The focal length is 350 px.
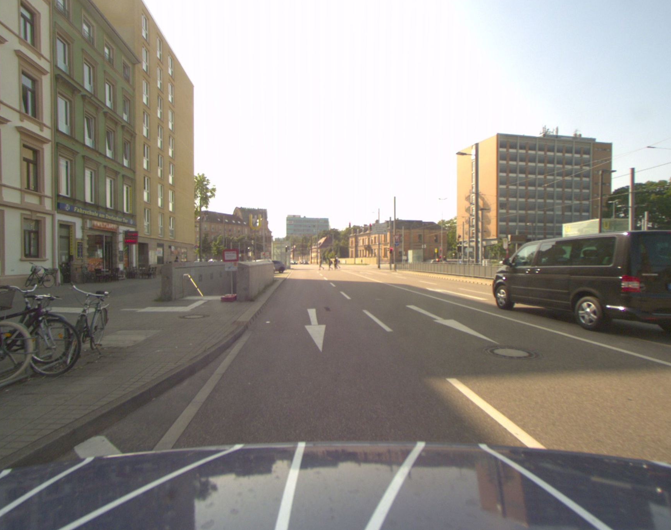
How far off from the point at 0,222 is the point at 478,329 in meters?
18.8

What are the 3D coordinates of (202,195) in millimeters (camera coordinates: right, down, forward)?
(-23829, -12235, 60152)

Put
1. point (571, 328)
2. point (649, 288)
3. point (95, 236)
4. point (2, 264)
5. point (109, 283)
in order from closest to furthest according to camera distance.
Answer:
1. point (649, 288)
2. point (571, 328)
3. point (2, 264)
4. point (109, 283)
5. point (95, 236)

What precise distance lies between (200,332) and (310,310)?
14.6 feet

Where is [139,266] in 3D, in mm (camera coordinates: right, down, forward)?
(-16976, 107, 28853)

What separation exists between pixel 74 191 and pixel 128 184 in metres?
6.46

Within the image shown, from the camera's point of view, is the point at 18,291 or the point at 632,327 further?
the point at 18,291

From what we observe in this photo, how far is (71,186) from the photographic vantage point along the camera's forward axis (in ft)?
61.4

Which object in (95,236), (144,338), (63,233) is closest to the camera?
(144,338)

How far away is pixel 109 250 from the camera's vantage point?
76.7ft

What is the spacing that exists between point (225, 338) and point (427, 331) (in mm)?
4334

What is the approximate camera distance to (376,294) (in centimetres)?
1560

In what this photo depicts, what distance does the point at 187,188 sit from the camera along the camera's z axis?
3852 centimetres

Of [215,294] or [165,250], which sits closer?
[215,294]

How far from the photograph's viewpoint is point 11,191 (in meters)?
14.4

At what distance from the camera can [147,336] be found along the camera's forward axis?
7.08 meters

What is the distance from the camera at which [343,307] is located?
1204 cm

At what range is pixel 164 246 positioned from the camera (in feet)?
105

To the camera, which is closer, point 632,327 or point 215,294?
point 632,327

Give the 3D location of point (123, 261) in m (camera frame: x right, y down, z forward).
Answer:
(-15.47, -0.23, 24.13)

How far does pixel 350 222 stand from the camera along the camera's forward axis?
46.6 m

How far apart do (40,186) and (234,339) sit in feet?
54.8

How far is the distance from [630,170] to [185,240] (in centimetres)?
3847
